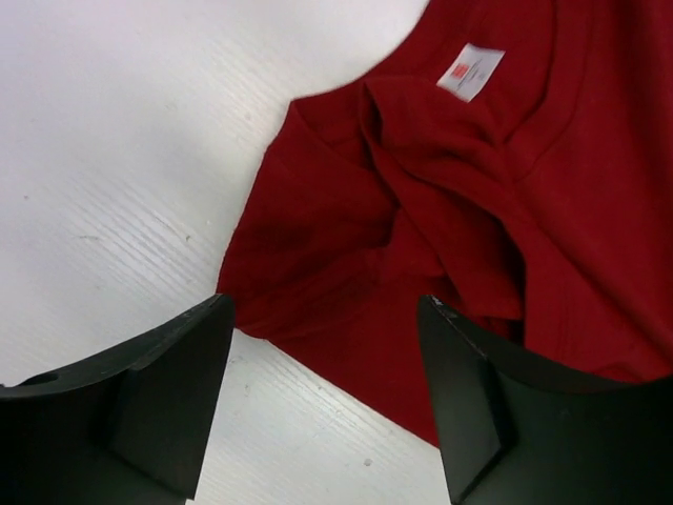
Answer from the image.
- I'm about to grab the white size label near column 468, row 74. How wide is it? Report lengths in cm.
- 1.7 cm
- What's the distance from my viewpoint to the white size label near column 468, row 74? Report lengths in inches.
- 7.5 in
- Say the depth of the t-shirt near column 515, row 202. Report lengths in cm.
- 19.1 cm
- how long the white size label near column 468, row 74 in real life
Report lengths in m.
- 0.026 m
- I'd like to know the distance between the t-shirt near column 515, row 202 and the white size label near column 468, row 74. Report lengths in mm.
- 64 mm
